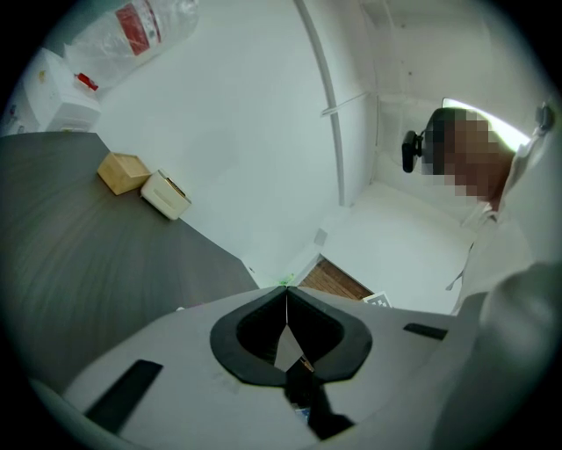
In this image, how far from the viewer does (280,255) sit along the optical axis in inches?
55.08

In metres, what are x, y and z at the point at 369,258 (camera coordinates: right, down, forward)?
(1.091, 0.461, 1.481)

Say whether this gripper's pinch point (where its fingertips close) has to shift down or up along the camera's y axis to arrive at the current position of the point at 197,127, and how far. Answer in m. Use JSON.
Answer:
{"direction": "up", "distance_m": 0.500}

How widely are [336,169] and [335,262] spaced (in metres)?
1.145

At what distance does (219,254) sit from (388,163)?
2536mm

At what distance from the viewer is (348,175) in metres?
1.433

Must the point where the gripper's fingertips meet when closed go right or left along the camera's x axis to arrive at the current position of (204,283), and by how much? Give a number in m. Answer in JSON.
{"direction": "left", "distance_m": 0.293}

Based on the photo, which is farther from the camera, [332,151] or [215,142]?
[332,151]

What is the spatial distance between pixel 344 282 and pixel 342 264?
0.257 metres

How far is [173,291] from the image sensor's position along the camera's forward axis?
10.32 inches

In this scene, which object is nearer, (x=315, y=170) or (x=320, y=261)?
(x=315, y=170)

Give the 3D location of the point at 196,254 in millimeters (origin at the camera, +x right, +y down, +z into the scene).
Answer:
(-385, 141, 516)

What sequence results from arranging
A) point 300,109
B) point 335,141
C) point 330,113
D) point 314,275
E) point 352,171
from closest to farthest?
point 300,109 → point 330,113 → point 335,141 → point 352,171 → point 314,275

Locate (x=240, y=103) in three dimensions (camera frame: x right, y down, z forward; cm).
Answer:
(-22.4, -62.0, 53.1)

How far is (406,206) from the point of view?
1610 millimetres

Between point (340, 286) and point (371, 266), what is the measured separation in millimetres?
465

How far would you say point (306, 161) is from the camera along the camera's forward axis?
1007mm

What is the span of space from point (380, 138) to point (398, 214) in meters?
1.174

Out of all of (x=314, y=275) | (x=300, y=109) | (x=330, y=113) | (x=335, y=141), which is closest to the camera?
(x=300, y=109)

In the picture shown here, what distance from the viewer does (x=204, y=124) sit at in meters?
0.490

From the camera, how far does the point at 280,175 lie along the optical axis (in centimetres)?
92.1

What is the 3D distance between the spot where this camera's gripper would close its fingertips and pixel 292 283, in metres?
1.745

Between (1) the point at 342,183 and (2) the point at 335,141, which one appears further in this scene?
(1) the point at 342,183

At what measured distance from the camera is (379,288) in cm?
126.4

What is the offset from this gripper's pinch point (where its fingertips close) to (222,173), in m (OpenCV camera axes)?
(-0.342, -0.324, 0.558)

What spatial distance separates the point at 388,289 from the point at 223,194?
1.914 m

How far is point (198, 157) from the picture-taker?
55.1cm
